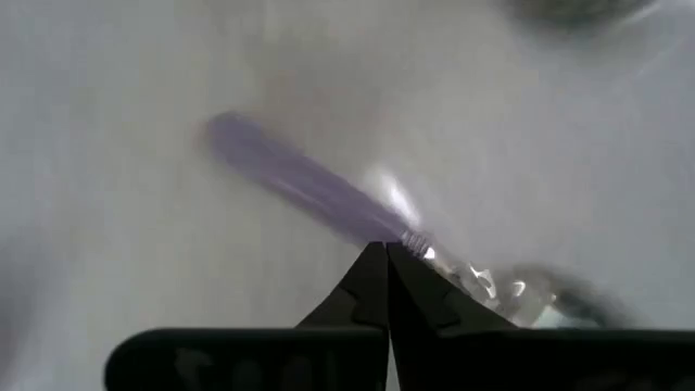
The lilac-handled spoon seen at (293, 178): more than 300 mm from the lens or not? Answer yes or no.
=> No
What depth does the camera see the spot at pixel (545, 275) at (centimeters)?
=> Roughly 11.9 cm.
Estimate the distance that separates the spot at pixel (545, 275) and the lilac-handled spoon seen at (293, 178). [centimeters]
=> That's roughly 9.4 cm.
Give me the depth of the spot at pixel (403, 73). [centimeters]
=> Somewhere near 14.2 cm.
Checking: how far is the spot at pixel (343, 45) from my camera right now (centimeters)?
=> About 14.6 cm.
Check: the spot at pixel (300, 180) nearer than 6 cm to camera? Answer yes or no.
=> No
